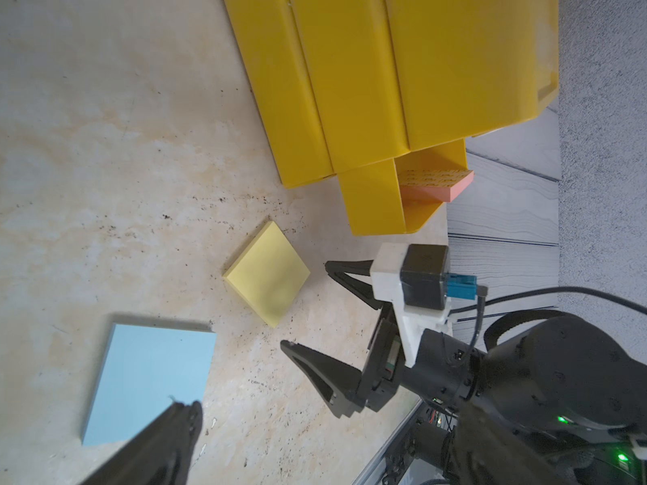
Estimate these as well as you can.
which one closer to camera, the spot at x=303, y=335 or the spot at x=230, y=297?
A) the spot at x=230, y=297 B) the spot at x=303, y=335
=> A
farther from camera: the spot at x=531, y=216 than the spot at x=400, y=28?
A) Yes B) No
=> A
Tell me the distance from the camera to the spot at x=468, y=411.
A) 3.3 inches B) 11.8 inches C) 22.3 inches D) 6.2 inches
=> A
